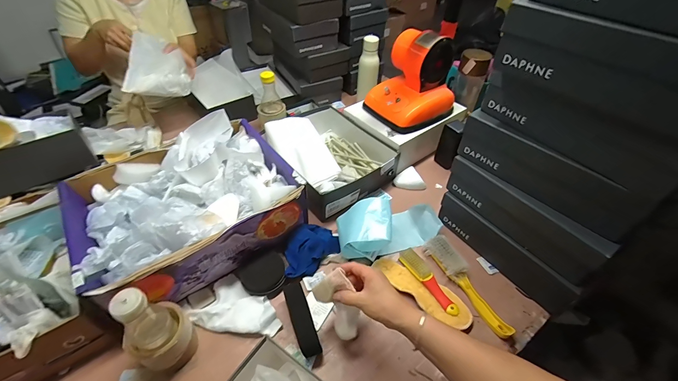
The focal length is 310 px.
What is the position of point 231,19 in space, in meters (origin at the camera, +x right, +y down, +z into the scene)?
(-0.819, -1.296, 2.337)

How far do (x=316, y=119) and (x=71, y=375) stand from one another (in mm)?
816

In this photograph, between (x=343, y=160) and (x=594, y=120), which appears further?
(x=343, y=160)

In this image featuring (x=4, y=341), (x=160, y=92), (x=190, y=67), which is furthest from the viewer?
(x=190, y=67)

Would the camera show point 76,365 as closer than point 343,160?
Yes

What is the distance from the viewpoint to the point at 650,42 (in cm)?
34.1

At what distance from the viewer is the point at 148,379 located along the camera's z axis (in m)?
0.512

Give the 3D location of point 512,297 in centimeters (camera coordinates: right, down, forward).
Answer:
(34.9, 21.6, 61.9)

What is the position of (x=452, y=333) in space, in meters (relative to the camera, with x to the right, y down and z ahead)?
(0.155, 0.196, 0.421)

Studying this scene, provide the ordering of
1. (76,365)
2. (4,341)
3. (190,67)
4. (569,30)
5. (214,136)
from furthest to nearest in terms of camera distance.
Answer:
1. (190,67)
2. (214,136)
3. (76,365)
4. (4,341)
5. (569,30)

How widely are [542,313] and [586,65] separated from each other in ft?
1.479

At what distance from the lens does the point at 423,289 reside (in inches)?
24.18

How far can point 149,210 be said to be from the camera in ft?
1.706

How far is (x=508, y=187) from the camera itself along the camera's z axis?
57.0 cm

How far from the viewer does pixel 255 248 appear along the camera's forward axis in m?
0.638

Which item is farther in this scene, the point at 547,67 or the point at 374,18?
the point at 374,18

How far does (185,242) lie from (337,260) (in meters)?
0.301

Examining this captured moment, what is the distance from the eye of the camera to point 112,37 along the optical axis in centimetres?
88.7

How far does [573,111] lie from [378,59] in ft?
2.160

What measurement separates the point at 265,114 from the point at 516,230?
728mm

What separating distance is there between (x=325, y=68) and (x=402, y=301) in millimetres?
829

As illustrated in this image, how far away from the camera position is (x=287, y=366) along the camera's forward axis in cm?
50.3

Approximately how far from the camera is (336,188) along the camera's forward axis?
708mm
